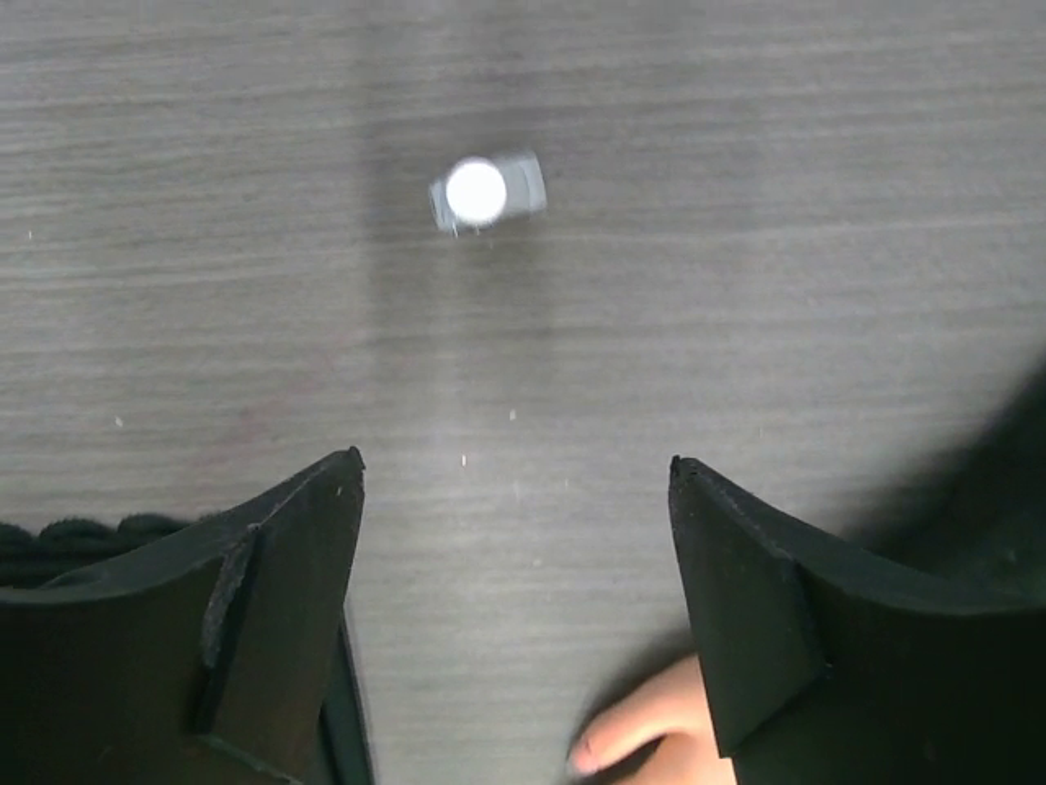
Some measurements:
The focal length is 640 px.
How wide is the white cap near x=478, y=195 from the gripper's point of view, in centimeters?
about 1.5 centimeters

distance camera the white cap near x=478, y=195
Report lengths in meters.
about 0.161 meters

